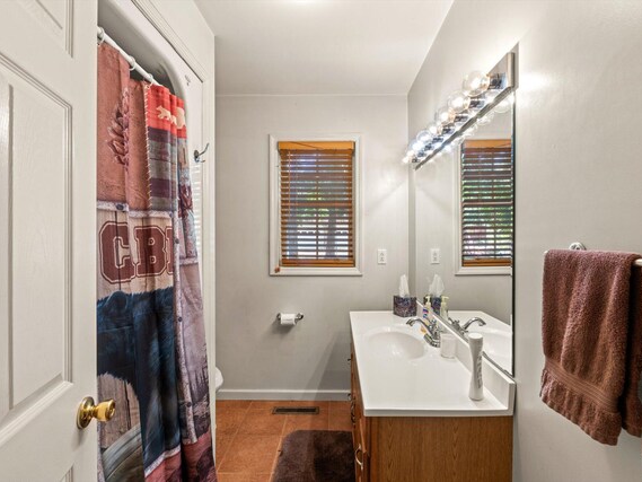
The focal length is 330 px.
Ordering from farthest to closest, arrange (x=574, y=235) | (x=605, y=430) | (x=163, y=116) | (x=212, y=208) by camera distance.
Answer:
(x=212, y=208) → (x=163, y=116) → (x=574, y=235) → (x=605, y=430)

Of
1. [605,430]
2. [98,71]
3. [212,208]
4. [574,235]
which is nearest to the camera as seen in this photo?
[605,430]

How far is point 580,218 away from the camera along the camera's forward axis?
0.76 m

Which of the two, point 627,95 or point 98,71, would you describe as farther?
point 98,71

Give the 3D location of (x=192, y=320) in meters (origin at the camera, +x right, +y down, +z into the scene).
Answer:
(-0.52, 0.32, 1.38)

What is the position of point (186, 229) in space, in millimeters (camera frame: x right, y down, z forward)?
(-545, -47, 1370)

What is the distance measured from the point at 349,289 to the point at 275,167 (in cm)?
109

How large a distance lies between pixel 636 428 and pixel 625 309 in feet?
0.70

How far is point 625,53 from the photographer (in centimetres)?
63

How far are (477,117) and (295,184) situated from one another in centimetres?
148

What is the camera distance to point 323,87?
7.98ft

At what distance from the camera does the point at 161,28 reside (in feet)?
4.15

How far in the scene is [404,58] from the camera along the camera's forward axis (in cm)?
203

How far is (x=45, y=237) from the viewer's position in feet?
1.99

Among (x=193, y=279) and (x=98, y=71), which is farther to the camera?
(x=193, y=279)

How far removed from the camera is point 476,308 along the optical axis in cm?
139

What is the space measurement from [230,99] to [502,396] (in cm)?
254

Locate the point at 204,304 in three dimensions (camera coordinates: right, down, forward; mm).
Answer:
(-575, 314, 1669)

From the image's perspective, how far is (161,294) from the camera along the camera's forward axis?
1.22 m

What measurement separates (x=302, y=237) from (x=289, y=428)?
4.35 ft

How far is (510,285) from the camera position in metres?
1.07

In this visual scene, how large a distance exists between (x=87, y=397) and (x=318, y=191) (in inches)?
79.1

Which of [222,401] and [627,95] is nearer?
[627,95]
